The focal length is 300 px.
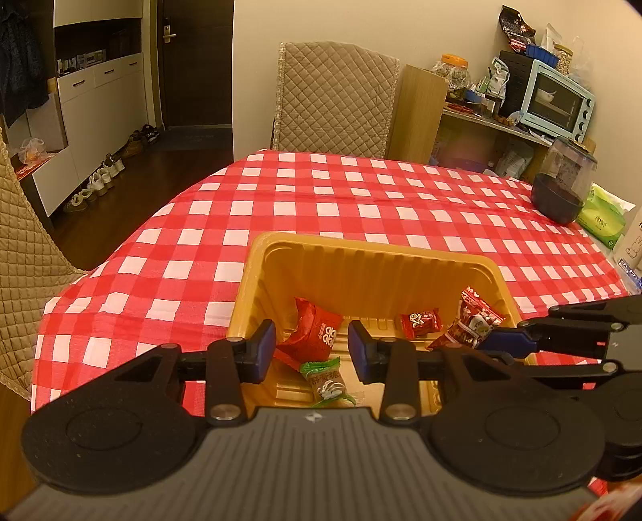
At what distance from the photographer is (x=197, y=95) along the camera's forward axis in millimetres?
2478

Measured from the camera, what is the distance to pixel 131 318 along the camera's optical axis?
22.7 cm

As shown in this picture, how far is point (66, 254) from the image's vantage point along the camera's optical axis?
125.9cm

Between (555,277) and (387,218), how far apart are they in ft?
0.897

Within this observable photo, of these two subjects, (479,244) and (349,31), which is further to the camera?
(349,31)

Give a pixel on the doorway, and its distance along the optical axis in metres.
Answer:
(193, 60), 2.242 metres

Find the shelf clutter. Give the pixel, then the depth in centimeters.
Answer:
[521, 47], 78.6 centimeters

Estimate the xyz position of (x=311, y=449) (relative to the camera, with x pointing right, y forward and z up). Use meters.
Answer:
(0.000, 0.049, -0.038)

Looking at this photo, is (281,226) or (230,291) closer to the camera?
(230,291)

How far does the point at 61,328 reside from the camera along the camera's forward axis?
210mm

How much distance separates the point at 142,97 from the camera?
221.7cm

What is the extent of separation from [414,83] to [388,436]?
1229 millimetres

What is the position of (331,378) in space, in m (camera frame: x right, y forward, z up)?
(0.013, 0.194, -0.087)

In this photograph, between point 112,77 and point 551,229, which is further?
point 112,77

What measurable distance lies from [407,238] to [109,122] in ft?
8.165

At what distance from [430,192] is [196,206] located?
36.1 cm

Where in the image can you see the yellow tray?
(372, 257)

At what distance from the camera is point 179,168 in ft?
6.595

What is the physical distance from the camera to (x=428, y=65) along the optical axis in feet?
3.414

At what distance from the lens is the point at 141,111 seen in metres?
2.285
